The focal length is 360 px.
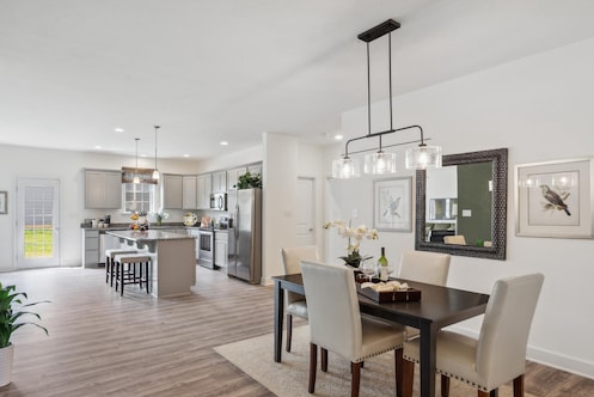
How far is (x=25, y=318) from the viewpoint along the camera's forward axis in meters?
4.19

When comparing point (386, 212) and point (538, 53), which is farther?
point (386, 212)

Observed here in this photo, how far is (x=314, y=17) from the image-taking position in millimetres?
2691

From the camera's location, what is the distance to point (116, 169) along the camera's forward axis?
8.54m

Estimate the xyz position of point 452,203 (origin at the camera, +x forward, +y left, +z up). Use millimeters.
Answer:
(3970, -1631, -67)

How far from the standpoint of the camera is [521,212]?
3.49 meters

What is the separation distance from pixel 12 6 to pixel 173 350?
301 centimetres

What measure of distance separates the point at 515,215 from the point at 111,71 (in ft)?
13.6

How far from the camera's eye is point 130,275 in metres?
6.30

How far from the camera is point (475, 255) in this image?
3774 millimetres

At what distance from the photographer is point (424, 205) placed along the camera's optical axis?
419cm

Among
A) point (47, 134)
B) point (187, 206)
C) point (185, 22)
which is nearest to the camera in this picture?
point (185, 22)

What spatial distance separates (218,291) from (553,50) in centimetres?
508

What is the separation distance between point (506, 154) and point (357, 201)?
1869 mm

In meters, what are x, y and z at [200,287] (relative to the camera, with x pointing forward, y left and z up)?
(6.00, 1.68, -1.54)

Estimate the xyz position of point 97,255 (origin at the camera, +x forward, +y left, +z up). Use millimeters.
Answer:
(7799, 4567, -1300)

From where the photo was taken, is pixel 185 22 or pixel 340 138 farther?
pixel 340 138

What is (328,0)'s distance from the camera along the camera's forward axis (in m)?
2.49

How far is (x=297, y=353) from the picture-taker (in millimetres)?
3349

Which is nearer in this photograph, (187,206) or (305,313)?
(305,313)

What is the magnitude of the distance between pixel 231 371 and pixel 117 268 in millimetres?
3716

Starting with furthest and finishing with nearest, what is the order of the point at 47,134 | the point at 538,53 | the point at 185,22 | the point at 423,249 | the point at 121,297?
the point at 47,134 > the point at 121,297 > the point at 423,249 > the point at 538,53 > the point at 185,22

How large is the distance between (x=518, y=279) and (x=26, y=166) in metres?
8.99
